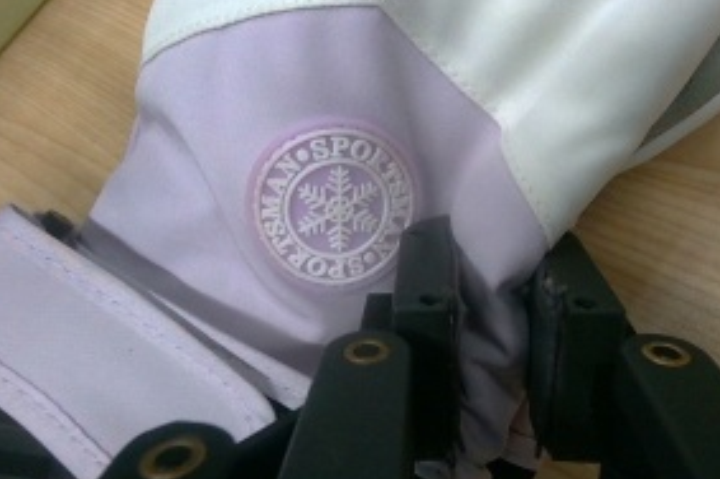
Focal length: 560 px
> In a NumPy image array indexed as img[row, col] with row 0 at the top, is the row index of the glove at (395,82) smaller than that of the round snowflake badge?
yes
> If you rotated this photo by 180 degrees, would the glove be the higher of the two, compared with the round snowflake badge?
no
